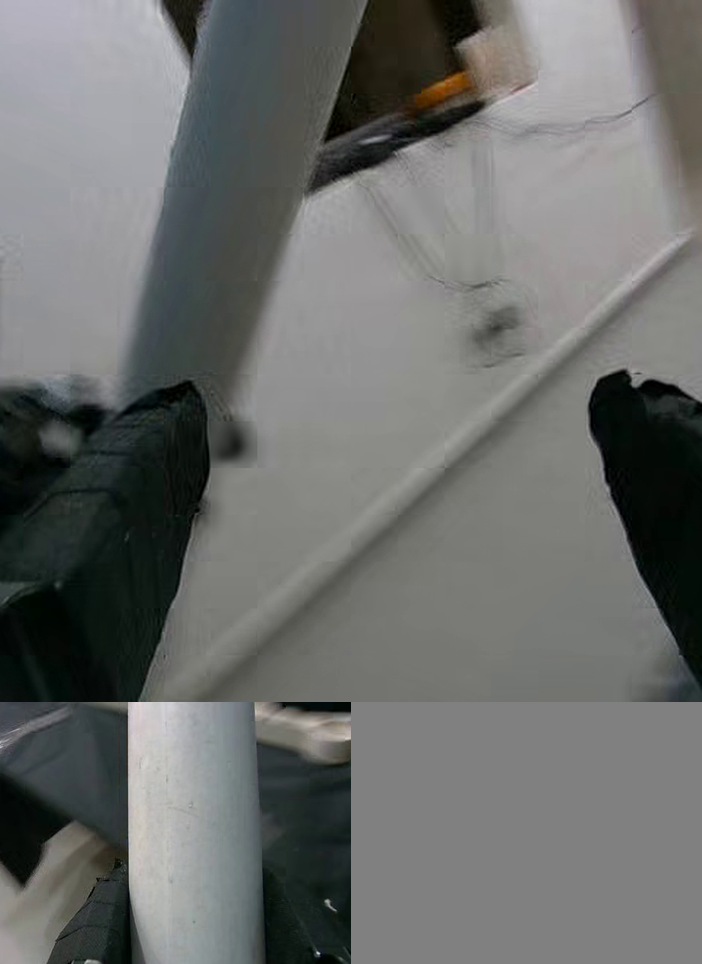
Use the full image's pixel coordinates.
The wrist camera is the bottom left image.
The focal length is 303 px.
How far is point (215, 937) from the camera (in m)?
0.07
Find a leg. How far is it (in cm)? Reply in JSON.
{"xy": [189, 847], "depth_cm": 7.3}
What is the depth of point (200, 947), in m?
0.07
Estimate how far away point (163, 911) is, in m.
0.07
